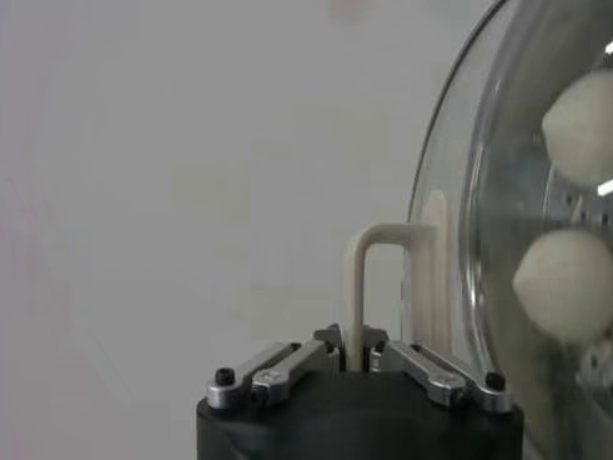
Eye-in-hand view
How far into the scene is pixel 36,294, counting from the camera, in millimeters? 518 millimetres
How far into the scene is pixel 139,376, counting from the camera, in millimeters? 479 millimetres
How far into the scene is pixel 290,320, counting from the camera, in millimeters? 497 millimetres
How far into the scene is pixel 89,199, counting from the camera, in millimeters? 580 millimetres
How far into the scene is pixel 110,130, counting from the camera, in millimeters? 624 millimetres
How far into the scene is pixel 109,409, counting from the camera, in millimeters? 472 millimetres
